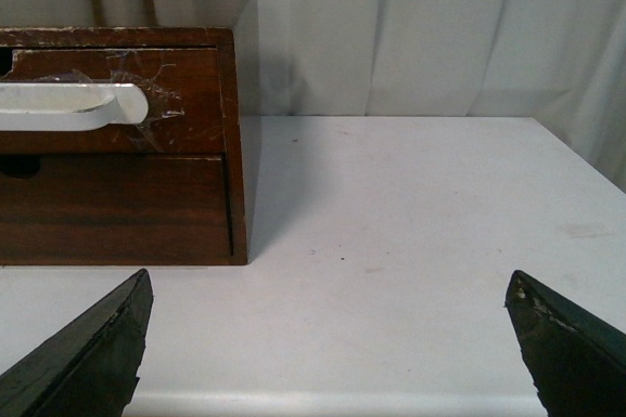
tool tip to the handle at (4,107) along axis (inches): 7.6
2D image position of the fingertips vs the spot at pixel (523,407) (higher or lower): higher
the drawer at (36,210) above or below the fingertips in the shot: above
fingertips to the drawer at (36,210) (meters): 0.332
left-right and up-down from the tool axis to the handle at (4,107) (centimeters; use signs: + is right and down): -19.4, 2.8
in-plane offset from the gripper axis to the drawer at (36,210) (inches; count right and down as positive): -8.4, 5.0
